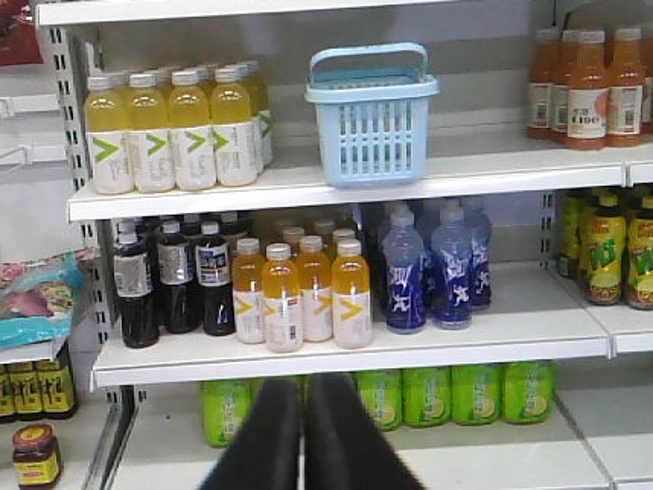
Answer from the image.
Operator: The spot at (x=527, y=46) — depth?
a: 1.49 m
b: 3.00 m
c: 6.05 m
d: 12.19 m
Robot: a
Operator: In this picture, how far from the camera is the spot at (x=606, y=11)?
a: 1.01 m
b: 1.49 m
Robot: b
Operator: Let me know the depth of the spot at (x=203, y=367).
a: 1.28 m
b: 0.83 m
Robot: a
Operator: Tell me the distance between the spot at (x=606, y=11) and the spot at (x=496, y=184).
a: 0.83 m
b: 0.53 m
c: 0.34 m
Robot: b
